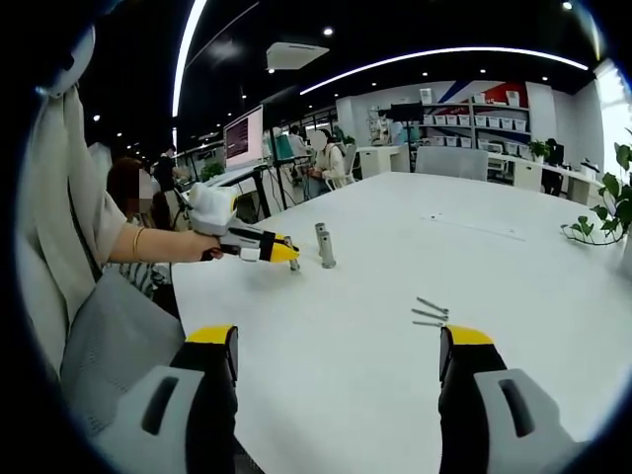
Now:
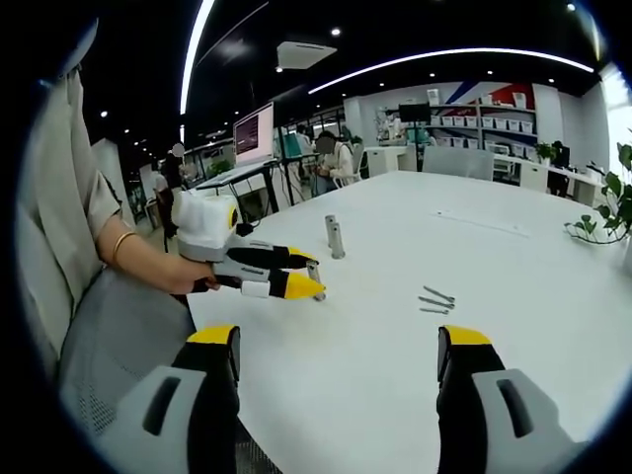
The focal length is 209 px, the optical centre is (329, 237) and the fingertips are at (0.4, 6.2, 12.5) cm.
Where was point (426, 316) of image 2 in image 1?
[419, 329]
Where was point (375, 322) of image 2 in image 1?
[367, 334]
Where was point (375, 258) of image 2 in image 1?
[367, 266]
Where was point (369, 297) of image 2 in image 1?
[361, 308]
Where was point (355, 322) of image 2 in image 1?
[347, 333]
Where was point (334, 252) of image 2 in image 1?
[324, 261]
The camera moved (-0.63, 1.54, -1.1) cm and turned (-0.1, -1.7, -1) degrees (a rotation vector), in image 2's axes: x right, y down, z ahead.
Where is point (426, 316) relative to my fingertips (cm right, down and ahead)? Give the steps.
In image 1: (419, 329)
Lens distortion: too large to triangulate
Depth by eye ≈ 22.5 cm
Right of the camera ≈ 12.0 cm
Down from the camera ≈ 9.8 cm
Offset = (right, down, depth) − fingertips = (12.0, 9.8, 22.5) − (0.4, 6.2, 12.5) = (11.6, 3.6, 10.0) cm
Would the fingertips close on that exact spot? no
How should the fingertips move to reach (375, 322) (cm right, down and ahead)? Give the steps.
In image 1: (367, 334)
Lens distortion: too large to triangulate
Depth by eye ≈ 23.6 cm
Right of the camera ≈ 5.6 cm
Down from the camera ≈ 10.4 cm
Offset = (right, down, depth) − fingertips = (5.6, 10.4, 23.6) − (0.4, 6.2, 12.5) = (5.2, 4.2, 11.1) cm
Would the fingertips close on that exact spot? no
